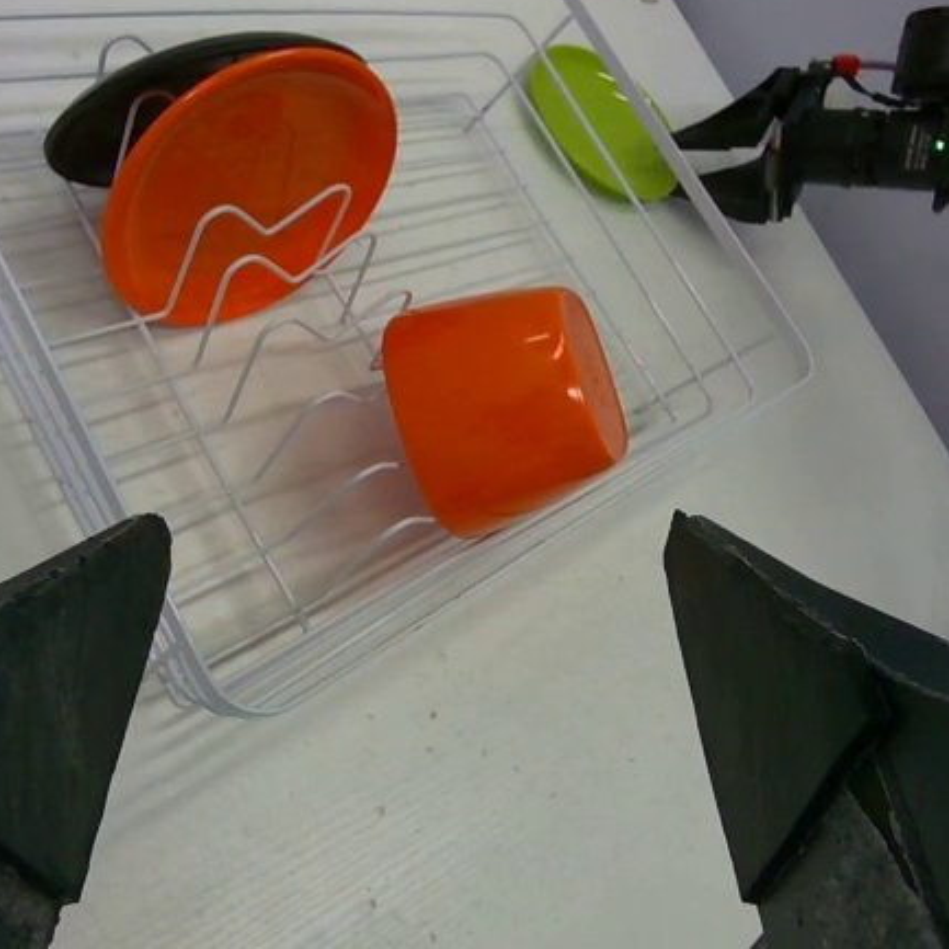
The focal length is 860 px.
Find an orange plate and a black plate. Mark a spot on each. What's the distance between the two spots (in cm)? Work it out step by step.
Orange plate: at (288, 126), depth ≈ 36.4 cm
Black plate: at (86, 132), depth ≈ 34.9 cm
Difference across the image ≈ 8.1 cm
Depth difference = 36.4 - 34.9 = 1.5 cm
Straight-line distance = √(difference across the image² + depth difference²) = √(8.1² + 1.5²) = 8.2 cm
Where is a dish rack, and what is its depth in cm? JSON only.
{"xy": [248, 428], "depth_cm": 42.0}
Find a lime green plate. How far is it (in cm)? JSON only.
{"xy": [579, 66], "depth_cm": 70.0}
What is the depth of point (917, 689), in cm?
7.3
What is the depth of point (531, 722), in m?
0.435
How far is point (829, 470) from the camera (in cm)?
67.6
